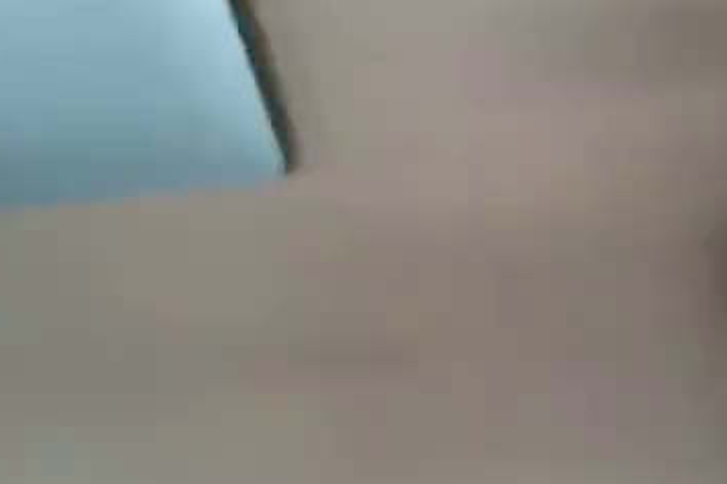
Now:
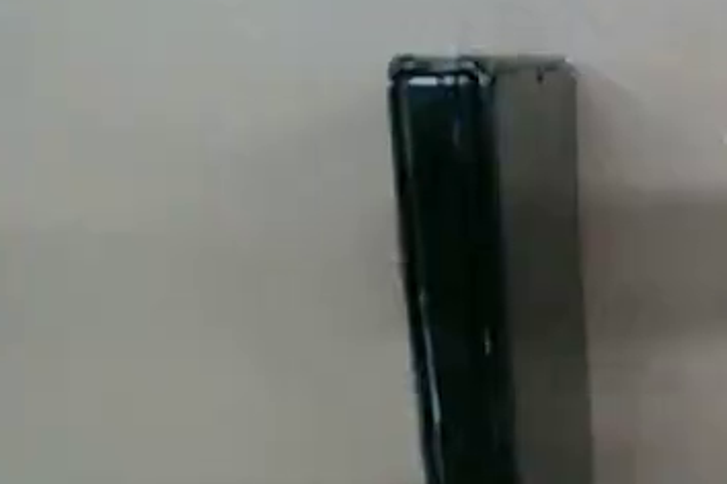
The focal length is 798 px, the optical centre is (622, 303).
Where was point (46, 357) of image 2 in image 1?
[622, 330]
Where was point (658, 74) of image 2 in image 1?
out of view
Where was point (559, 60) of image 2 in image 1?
out of view
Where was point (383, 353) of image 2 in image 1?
out of view
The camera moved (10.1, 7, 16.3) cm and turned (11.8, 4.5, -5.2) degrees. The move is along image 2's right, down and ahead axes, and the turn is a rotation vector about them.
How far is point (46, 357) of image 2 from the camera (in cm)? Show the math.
Same point in image 1: (622, 330)
Lens distortion: too large to triangulate
Estimated depth ≈ 18.1 cm
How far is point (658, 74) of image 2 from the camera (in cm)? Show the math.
Same point in image 1: out of view, so can't triangulate
Estimated depth ≈ 15.8 cm
